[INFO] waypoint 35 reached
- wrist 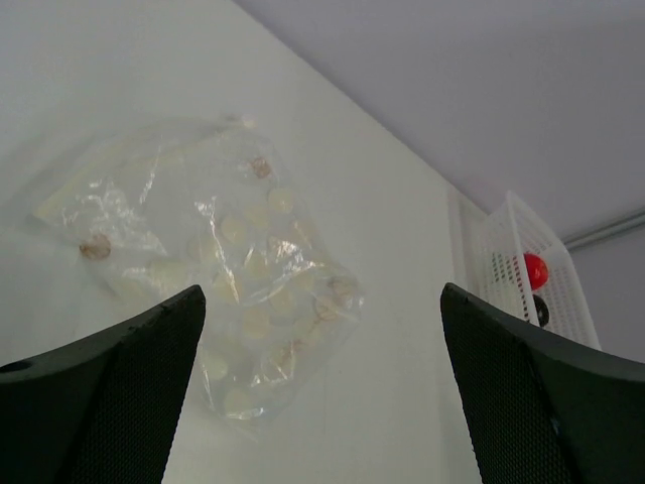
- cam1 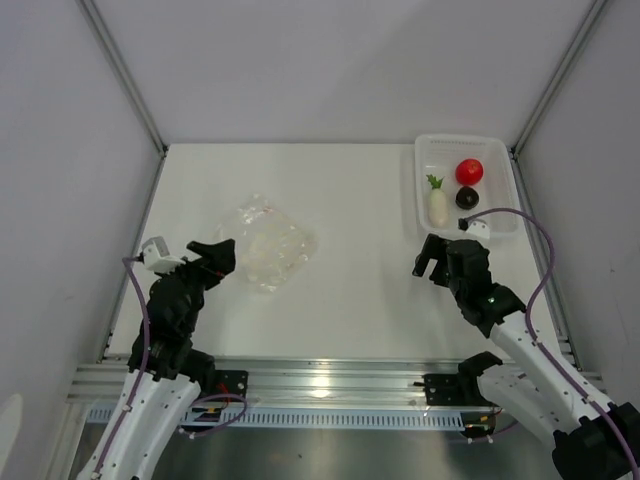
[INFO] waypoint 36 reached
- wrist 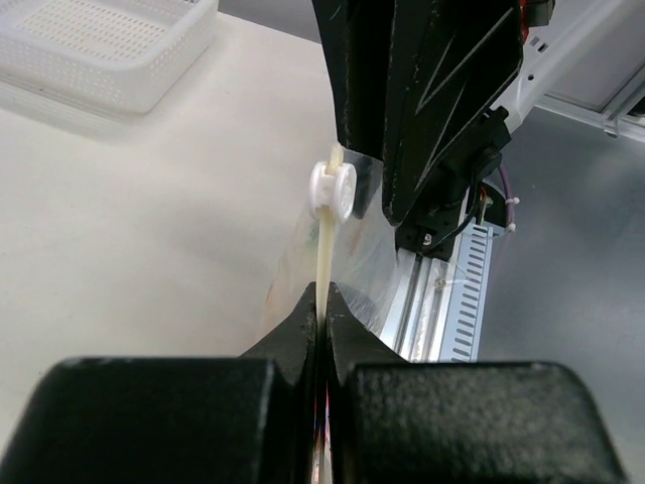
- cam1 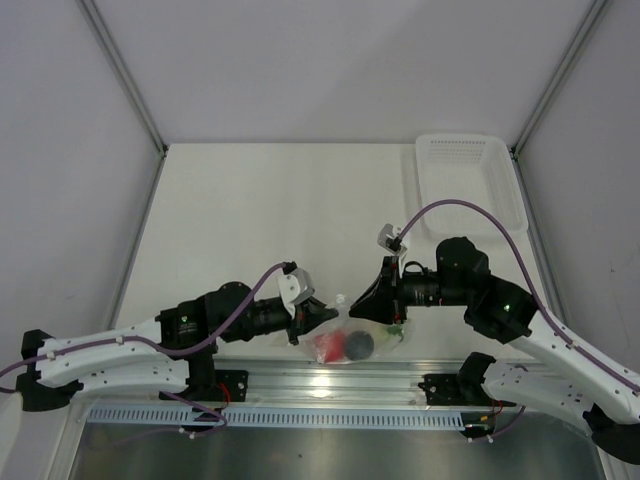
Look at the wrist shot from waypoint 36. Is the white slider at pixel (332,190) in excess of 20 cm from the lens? no
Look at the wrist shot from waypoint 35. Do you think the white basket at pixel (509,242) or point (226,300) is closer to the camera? Point (226,300) is nearer the lens.
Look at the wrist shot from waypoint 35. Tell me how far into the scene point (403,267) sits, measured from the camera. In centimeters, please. 56.6 cm or so.
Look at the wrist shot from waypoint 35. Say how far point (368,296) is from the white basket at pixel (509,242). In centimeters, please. Just about 32.6 cm.
